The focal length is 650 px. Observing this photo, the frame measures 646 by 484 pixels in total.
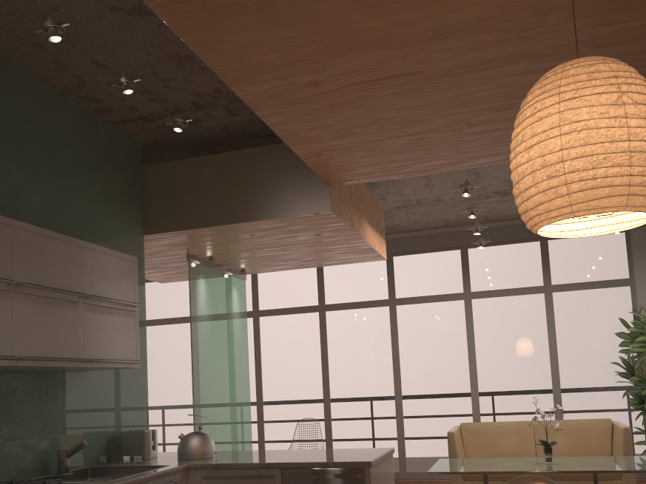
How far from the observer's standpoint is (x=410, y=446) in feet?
28.2

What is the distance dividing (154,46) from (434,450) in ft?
21.2

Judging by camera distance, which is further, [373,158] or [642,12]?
[373,158]

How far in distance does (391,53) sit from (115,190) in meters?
2.73

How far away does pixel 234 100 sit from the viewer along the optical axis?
188 inches

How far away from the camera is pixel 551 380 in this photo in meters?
8.26

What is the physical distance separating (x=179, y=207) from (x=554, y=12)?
10.7 feet

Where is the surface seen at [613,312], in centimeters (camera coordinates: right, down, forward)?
(366, 89, 823)

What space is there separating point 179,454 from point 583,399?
18.9 ft

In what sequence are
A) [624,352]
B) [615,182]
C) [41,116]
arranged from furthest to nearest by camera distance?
[624,352] → [41,116] → [615,182]

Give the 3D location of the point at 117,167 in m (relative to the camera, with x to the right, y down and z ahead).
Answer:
(-1.56, -0.56, 5.02)

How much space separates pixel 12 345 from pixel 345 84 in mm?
2080

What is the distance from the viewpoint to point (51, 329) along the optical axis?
3.47 m

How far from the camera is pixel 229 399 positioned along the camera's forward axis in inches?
255

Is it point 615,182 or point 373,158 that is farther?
point 373,158

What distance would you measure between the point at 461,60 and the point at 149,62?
2.04 metres

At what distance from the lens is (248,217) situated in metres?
5.02

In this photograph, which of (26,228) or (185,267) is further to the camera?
(185,267)

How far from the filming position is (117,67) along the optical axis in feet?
13.9

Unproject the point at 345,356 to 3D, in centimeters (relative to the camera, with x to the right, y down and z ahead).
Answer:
(31, 161, 908)

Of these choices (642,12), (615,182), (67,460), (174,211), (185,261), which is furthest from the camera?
(185,261)

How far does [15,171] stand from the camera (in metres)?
3.95

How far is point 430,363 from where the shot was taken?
8.74 metres
